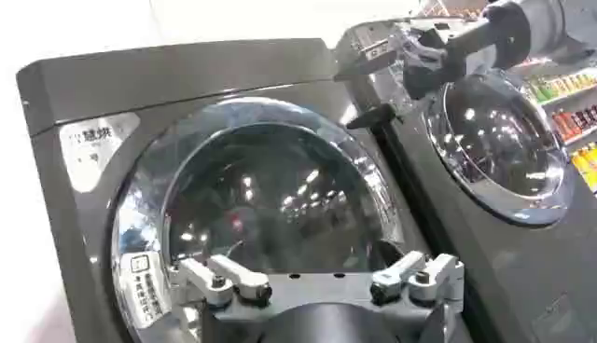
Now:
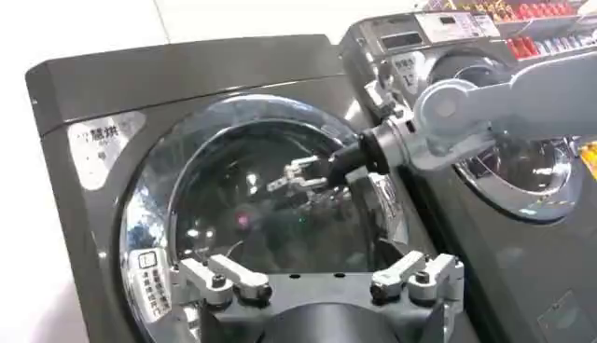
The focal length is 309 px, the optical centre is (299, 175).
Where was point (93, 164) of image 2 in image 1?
[85, 165]
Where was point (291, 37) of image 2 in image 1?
[287, 41]
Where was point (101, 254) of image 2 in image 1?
[91, 259]
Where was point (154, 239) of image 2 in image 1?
[146, 242]
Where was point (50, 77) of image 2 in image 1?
[43, 78]
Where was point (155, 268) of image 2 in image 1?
[147, 272]
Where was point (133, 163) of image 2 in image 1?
[126, 165]
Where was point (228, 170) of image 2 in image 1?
[223, 172]
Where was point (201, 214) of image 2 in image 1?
[195, 217]
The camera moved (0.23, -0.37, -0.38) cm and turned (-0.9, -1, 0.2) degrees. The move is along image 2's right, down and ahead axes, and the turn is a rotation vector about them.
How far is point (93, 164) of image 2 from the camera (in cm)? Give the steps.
Match in image 1: (85, 165)
Lens distortion: small
With the camera's turn undone = (85, 165) rotated by (0.9, 1, -0.2) degrees = (93, 161)
Parallax in y = 161 - 164 = -3 px, too small to triangulate
Depth by eye ≈ 51.2 cm
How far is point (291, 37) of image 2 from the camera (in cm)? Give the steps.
Match in image 1: (287, 41)
Lens distortion: small
With the camera's turn undone = (287, 41) rotated by (0.9, 1, -0.2) degrees = (292, 35)
Parallax in y = 35 - 37 = -2 px, too small to triangulate
Depth by eye ≈ 79.1 cm
